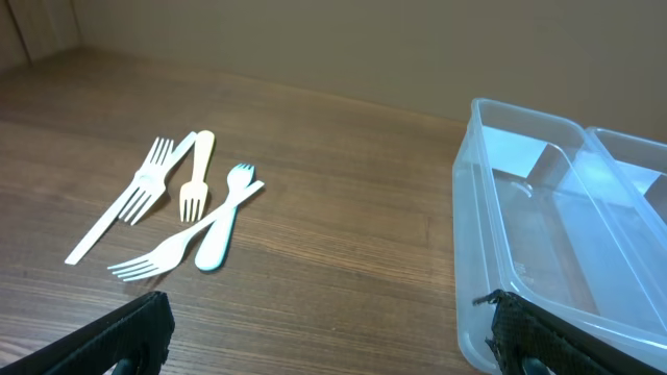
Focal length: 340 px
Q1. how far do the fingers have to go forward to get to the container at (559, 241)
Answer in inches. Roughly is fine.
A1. It's 10 inches.

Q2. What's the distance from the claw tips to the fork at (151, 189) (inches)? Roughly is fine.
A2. I'd put it at 12 inches.

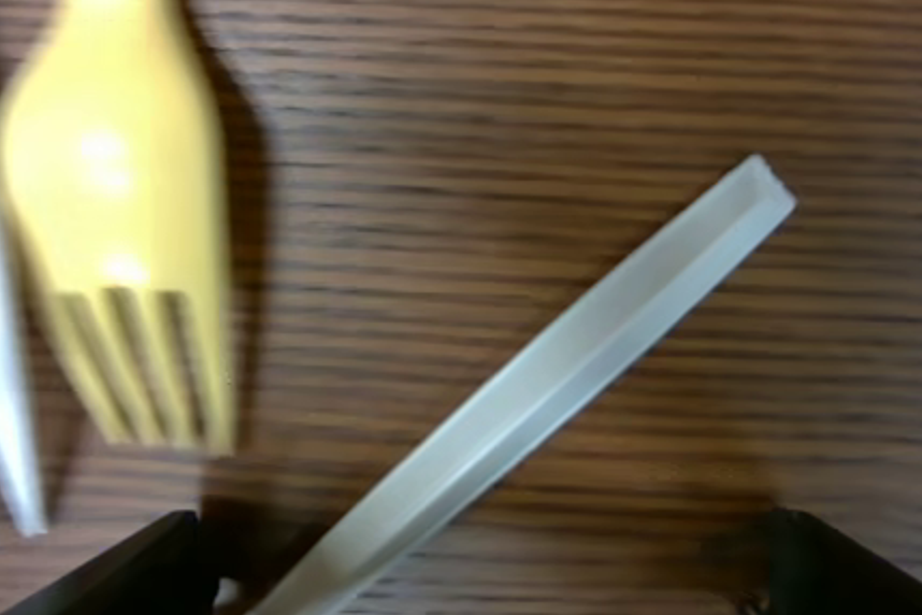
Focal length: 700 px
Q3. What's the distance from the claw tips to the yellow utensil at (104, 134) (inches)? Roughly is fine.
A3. I'd put it at 3 inches.

